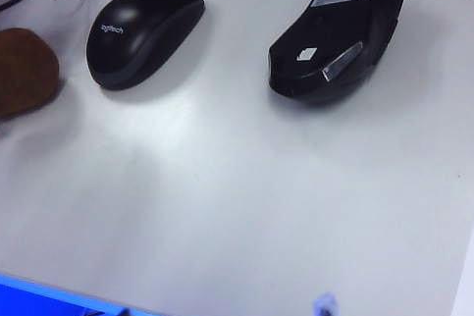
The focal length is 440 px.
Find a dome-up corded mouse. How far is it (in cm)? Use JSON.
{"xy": [142, 33], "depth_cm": 31.4}
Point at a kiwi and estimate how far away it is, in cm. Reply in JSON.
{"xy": [2, 73], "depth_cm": 30.6}
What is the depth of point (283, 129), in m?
0.282
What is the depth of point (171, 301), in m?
0.226
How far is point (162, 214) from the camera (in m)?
0.258
